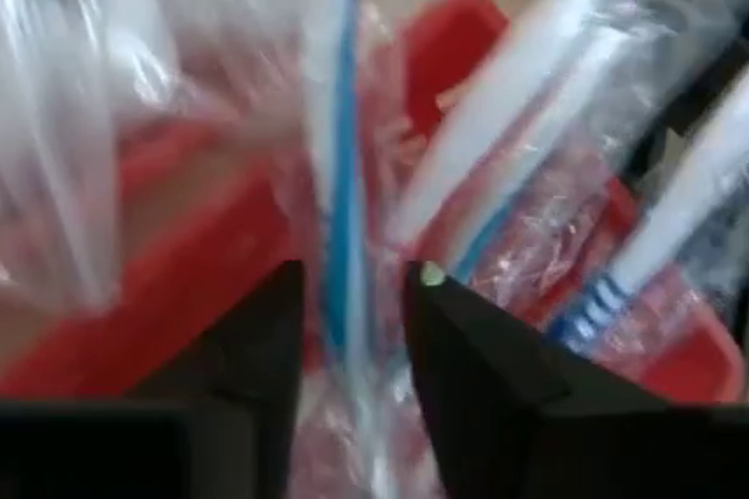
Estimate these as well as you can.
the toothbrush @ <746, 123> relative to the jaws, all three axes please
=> Looks like 8.3 centimetres right, 2.7 centimetres up and 2.1 centimetres forward.
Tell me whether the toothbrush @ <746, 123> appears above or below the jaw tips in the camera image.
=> In the camera image, the toothbrush @ <746, 123> is above the jaw tips.
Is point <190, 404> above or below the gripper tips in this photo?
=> Point <190, 404> appears below the gripper tips in the photo.
